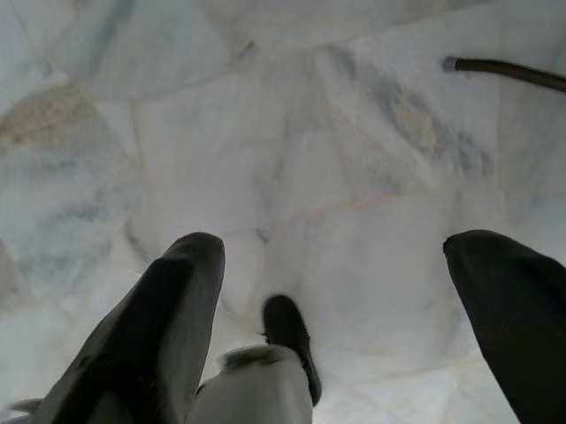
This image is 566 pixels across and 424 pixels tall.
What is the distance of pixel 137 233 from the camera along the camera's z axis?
0.708 m

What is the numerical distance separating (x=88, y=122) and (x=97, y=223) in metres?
0.217

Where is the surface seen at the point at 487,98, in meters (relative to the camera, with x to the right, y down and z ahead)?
(0.378, -0.202, 0.654)

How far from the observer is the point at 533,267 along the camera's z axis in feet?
0.239

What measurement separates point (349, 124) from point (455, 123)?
0.193 m

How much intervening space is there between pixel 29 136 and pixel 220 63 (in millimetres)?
440

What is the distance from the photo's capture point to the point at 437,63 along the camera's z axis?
0.671m

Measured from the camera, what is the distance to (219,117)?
713 mm

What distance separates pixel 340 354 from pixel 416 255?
226 millimetres

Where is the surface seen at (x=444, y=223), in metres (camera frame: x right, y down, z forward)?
(0.292, 0.029, 0.641)

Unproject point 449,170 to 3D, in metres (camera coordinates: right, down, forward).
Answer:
(0.305, -0.069, 0.649)

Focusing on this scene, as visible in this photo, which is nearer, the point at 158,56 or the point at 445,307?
the point at 445,307

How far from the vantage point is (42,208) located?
0.739 m

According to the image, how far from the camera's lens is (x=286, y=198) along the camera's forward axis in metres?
0.680

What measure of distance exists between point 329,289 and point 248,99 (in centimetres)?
39.9

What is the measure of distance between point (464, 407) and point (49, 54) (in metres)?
1.084

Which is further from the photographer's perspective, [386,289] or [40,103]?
[40,103]

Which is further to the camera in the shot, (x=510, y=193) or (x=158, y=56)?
(x=158, y=56)

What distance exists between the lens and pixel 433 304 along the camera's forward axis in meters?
0.630

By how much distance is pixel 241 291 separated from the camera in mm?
673

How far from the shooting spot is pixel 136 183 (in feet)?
2.359
